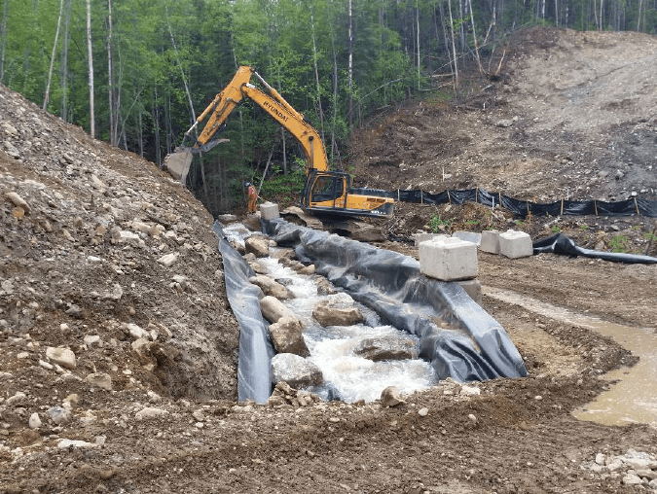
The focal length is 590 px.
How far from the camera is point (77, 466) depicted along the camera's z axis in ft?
11.6

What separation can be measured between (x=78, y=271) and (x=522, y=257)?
1039 cm

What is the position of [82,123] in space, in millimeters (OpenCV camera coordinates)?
(-9226, -4649, 22250)

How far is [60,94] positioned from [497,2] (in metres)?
31.3

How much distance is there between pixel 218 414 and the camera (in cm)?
468

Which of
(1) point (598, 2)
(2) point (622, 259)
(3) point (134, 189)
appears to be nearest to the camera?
(3) point (134, 189)

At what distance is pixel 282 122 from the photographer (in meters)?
17.0

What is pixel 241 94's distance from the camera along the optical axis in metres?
16.6

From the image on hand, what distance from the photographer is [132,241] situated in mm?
7215

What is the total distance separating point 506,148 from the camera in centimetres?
2344

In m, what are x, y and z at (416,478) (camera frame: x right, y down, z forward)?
(0.59, 1.56, 3.98)

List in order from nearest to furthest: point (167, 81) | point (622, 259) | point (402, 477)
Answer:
1. point (402, 477)
2. point (622, 259)
3. point (167, 81)

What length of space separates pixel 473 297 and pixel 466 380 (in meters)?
2.02

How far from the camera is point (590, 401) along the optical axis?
18.6ft

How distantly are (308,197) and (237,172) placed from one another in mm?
10244

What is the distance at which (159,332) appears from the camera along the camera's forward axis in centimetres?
579

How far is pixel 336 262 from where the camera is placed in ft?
39.7

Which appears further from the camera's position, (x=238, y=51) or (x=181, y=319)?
(x=238, y=51)

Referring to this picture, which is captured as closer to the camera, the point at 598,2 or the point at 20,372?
the point at 20,372

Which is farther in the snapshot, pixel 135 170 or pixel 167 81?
pixel 167 81

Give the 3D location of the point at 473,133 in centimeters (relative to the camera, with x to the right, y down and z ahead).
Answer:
(636, -498, 2606)

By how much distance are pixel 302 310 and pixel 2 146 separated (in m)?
4.83

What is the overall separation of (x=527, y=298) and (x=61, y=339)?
7.56 meters
